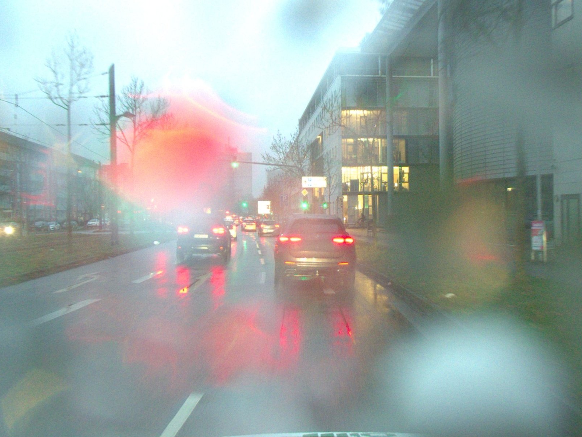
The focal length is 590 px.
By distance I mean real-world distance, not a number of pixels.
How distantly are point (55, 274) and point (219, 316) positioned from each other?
882cm

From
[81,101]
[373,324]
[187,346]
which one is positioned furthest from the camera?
[81,101]

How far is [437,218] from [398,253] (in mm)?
25642

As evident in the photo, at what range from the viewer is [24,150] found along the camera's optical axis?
48.2 m

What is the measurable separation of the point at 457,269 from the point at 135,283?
792cm

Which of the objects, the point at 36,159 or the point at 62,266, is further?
the point at 36,159

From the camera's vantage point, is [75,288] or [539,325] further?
[75,288]

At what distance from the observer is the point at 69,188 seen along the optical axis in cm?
2269

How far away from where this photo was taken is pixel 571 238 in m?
24.6

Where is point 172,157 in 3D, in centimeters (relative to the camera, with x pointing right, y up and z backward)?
(-970, 477, -4877)

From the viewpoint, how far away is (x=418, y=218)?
45373 millimetres

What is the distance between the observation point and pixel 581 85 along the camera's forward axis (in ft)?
77.6

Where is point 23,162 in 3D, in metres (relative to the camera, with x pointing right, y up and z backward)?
(-21.45, 4.24, -48.15)

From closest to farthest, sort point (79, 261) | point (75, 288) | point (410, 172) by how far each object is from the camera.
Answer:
point (75, 288)
point (79, 261)
point (410, 172)

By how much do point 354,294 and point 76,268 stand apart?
994 cm

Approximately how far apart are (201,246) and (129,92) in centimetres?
1831

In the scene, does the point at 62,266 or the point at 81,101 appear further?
the point at 81,101

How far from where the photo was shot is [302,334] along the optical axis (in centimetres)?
1213

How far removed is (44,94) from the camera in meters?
23.5

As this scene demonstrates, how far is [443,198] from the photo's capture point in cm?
4131

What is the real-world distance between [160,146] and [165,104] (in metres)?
13.1

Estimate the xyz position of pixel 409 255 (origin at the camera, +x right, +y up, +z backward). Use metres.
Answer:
(3.95, -1.17, -19.36)

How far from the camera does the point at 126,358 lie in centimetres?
663
